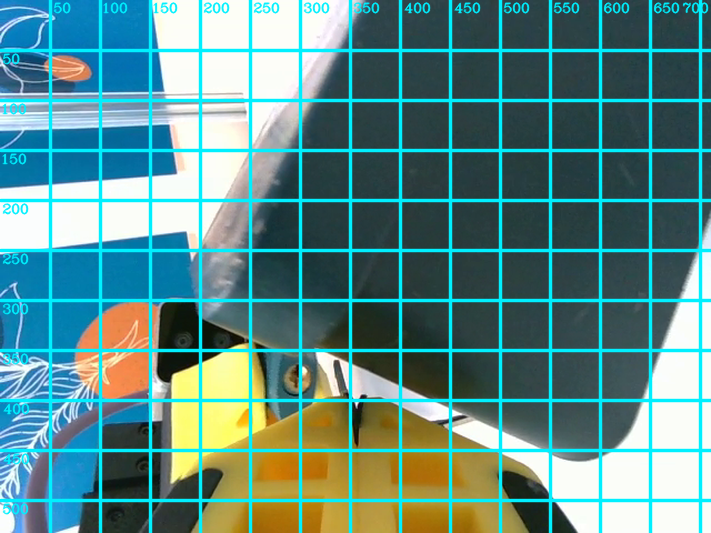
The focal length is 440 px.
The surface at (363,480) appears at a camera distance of 62 mm.
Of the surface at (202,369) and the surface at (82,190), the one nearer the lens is the surface at (202,369).
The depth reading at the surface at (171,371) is 202 mm.
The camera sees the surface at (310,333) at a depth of 69 mm.
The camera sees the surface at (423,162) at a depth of 67 mm.
